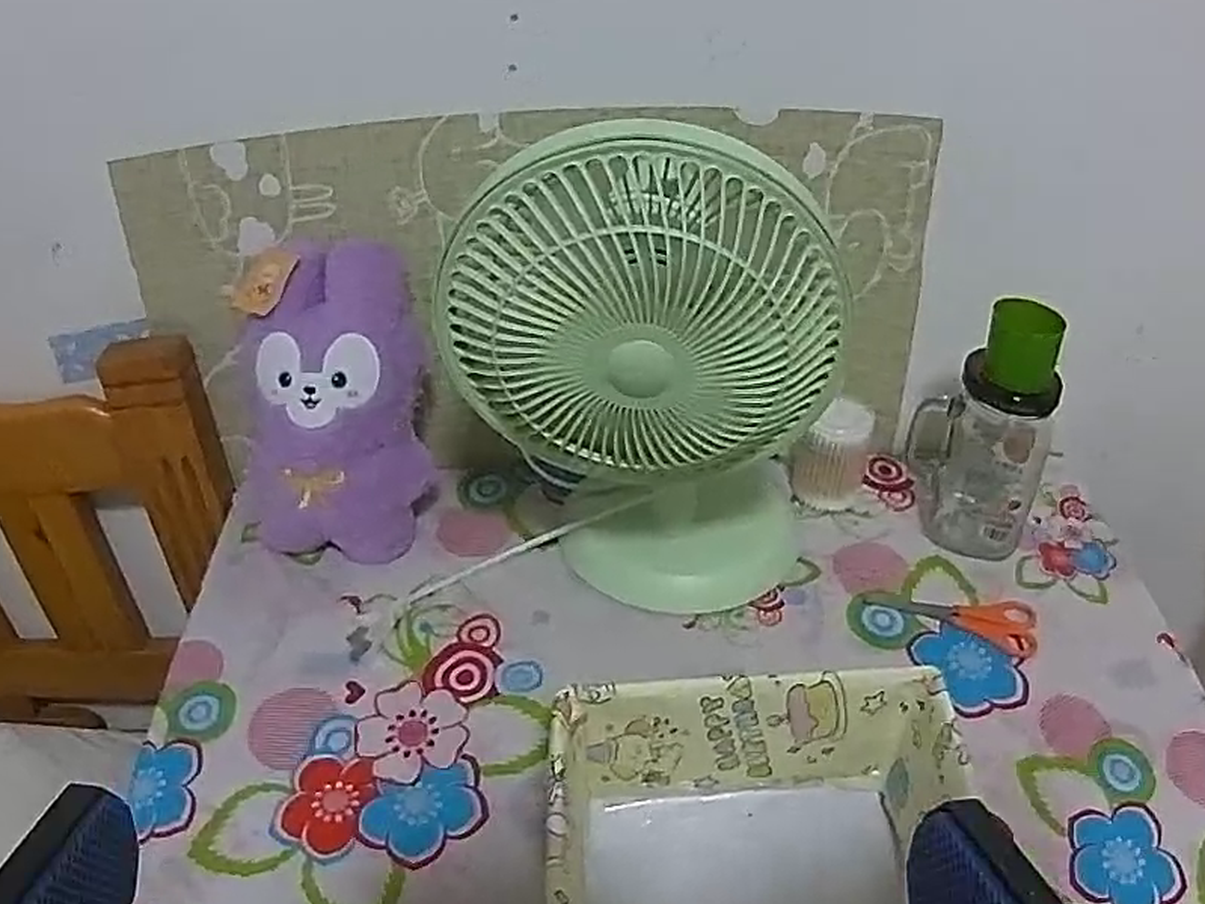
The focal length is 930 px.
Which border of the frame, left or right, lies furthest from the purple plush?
Right

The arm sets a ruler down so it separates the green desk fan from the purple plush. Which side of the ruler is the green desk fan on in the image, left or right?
Right

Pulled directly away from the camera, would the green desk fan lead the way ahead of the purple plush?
No

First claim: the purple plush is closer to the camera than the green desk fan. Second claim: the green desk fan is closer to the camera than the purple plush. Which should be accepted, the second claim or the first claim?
The second claim

